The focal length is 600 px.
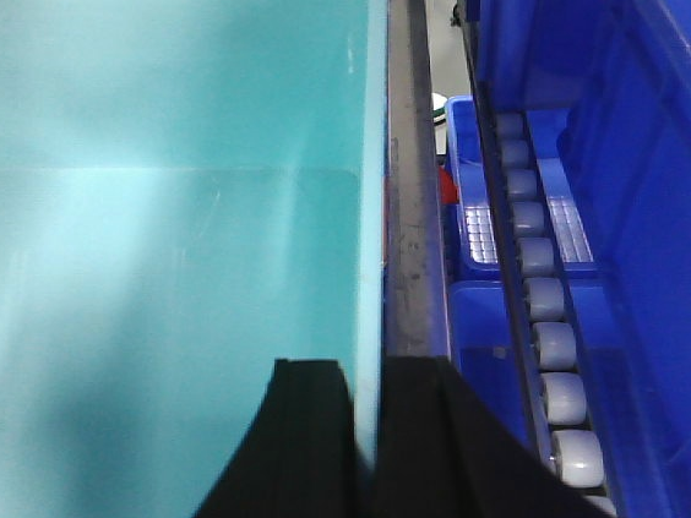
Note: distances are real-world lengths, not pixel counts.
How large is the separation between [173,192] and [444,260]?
8.43 inches

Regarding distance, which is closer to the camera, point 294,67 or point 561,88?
point 294,67

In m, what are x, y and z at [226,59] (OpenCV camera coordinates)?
(-0.045, -0.075, 0.226)

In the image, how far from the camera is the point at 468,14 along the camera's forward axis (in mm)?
556

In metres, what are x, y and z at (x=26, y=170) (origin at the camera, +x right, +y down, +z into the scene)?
(-0.124, -0.035, 0.239)

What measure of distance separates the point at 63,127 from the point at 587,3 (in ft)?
1.223

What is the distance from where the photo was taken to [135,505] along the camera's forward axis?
0.700 feet

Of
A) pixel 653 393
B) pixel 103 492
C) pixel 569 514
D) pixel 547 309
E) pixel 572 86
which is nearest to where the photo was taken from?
pixel 569 514

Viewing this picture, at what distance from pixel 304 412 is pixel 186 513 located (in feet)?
0.474

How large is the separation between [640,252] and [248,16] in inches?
10.74

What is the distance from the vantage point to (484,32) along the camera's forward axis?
20.57 inches

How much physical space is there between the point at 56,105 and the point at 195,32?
58mm

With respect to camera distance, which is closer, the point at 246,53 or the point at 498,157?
the point at 246,53

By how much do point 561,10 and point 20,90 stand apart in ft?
1.262

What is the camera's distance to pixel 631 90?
0.358 metres

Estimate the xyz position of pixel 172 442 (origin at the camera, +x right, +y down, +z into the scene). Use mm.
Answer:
(-59, 63, 214)

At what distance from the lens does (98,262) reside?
0.733 feet

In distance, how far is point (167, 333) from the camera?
0.215 metres

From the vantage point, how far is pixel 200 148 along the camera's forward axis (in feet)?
0.761

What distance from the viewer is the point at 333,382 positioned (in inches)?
4.08

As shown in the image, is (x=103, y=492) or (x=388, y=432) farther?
(x=103, y=492)

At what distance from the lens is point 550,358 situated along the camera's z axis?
390 mm

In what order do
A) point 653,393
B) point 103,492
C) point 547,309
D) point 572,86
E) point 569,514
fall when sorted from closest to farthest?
point 569,514, point 103,492, point 653,393, point 547,309, point 572,86
